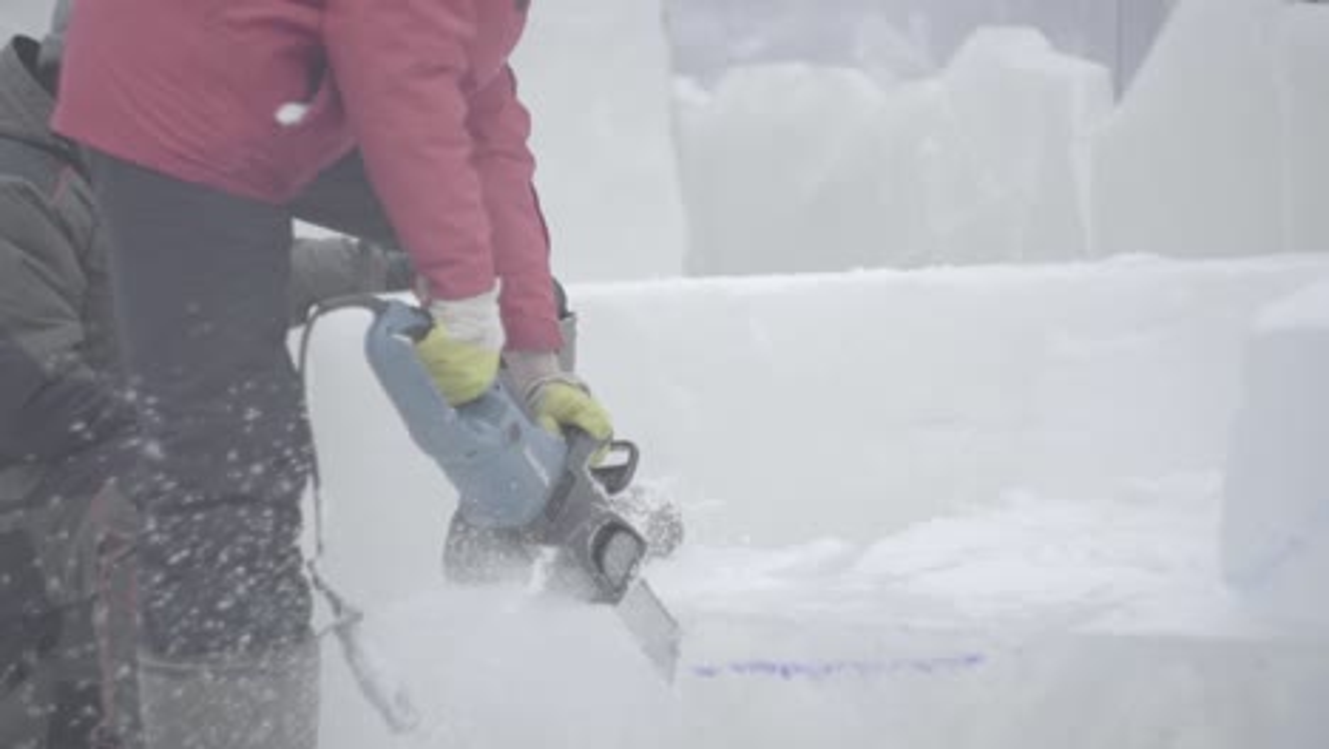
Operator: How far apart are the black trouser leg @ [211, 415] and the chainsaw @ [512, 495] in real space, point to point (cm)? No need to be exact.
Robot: 37 cm
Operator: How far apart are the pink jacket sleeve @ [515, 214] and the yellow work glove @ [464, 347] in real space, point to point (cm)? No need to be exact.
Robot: 35 cm
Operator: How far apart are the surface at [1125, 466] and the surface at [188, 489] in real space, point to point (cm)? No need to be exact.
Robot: 161 cm
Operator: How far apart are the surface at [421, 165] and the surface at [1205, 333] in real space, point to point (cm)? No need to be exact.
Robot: 153 cm
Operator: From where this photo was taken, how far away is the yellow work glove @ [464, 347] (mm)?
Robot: 1943 mm
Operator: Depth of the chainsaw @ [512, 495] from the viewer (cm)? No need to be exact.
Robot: 198 cm
